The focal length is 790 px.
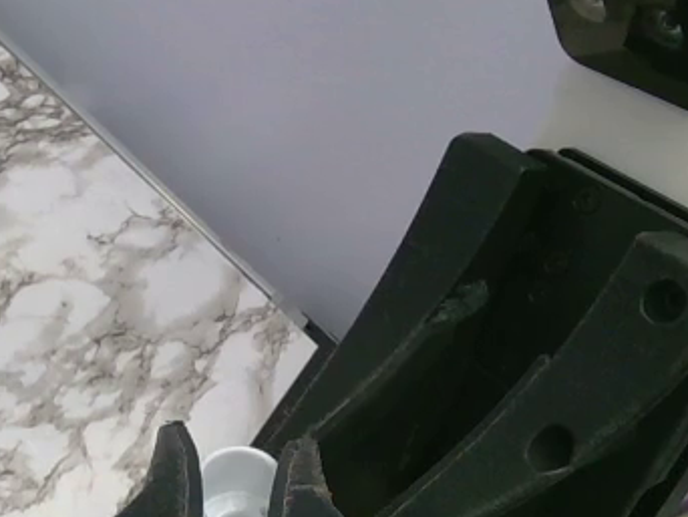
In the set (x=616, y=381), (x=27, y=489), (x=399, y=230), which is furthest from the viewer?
(x=399, y=230)

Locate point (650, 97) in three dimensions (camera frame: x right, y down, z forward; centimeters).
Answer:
(6.3, -3.2, 17.1)

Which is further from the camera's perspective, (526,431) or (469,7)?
(469,7)

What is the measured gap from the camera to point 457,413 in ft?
0.614

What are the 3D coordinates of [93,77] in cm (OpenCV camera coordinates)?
(-22.2, -15.9, 70.5)

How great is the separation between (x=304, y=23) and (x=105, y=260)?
0.235 m

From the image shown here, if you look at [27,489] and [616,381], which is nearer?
[616,381]

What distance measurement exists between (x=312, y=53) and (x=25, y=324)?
0.296 meters

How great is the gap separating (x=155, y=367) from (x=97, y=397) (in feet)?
0.185

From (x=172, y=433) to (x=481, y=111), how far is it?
19.81 inches

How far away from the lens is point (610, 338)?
14.7 cm

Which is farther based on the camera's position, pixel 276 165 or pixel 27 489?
pixel 276 165

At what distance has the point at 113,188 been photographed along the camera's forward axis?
2.143 ft

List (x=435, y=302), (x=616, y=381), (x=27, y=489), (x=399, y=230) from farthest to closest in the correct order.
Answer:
(x=399, y=230), (x=27, y=489), (x=435, y=302), (x=616, y=381)

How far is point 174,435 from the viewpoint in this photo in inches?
5.10

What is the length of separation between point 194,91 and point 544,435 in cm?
57.8

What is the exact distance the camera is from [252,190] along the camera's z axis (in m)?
0.702

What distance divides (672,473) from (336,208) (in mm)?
531

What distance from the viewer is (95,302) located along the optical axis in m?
0.580

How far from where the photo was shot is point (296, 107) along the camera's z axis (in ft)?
2.136

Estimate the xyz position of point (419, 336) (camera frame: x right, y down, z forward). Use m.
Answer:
(0.016, 0.017, 0.169)

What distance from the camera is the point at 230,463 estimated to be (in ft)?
0.405

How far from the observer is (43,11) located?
27.16 inches
